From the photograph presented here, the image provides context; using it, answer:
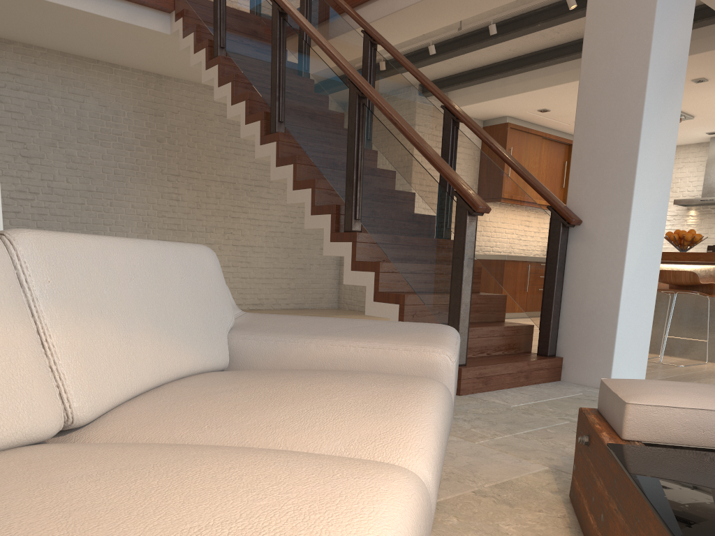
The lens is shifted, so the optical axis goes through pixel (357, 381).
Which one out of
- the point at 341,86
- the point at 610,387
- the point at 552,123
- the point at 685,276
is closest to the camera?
the point at 610,387

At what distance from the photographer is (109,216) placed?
7291mm

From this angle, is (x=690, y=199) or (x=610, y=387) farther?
(x=690, y=199)

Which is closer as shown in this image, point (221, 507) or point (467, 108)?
point (221, 507)

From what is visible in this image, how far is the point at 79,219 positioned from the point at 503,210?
16.9 feet

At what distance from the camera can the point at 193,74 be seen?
731 cm

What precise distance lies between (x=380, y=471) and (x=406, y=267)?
303 centimetres

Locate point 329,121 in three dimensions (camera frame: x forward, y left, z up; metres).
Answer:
(4.25, 0.20, 1.82)

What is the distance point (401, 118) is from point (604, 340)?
1.87m

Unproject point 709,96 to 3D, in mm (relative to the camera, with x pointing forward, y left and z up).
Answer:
(7154, -4132, 3348)

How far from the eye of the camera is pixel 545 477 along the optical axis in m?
2.15

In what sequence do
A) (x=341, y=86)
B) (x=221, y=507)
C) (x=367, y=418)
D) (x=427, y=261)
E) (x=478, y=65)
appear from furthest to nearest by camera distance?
(x=478, y=65) > (x=341, y=86) > (x=427, y=261) > (x=367, y=418) > (x=221, y=507)

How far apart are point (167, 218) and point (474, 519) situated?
7019 millimetres

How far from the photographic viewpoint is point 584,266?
153 inches

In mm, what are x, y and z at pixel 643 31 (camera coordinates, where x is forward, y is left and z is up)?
(3464, -1627, 1995)

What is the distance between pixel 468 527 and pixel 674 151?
3243 mm

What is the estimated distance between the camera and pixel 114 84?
7.08m

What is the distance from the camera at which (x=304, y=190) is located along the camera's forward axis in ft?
14.7

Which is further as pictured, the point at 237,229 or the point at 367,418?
the point at 237,229

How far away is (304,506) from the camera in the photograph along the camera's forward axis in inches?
27.5

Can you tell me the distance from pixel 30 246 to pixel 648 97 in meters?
3.56

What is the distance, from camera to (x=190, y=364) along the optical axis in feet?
5.26

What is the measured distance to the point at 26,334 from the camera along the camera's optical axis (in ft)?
3.50
